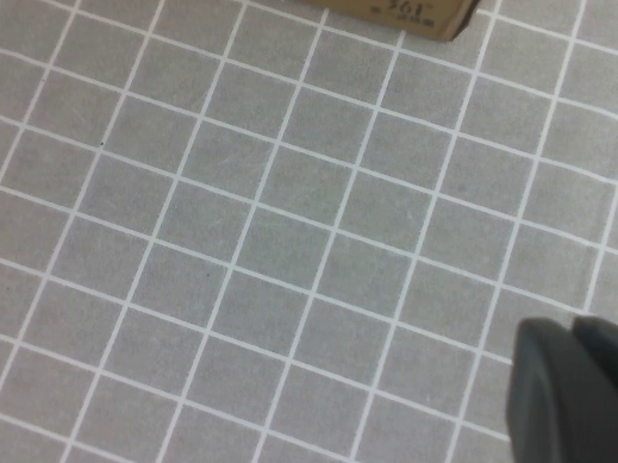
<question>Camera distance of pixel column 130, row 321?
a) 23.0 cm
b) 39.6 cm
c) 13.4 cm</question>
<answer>b</answer>
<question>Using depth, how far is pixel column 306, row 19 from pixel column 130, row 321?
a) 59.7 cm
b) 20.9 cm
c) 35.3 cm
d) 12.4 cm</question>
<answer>b</answer>
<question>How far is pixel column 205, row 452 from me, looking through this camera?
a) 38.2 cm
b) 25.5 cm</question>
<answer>a</answer>
